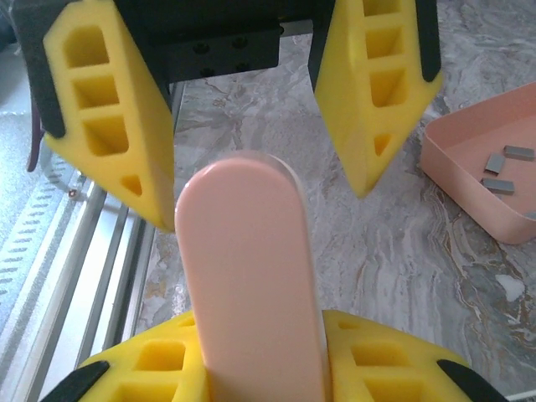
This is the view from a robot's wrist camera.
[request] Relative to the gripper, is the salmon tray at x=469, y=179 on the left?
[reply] Nope.
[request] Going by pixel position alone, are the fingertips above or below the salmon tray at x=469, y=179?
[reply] Below.
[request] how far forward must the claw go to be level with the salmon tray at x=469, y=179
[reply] 17.7 cm.
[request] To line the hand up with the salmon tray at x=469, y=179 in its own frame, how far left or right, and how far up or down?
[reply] 16.3 cm to the right, 2.5 cm down.
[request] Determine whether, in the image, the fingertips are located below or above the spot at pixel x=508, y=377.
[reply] Above.
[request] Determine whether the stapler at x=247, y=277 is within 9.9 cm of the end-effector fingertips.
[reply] Yep.
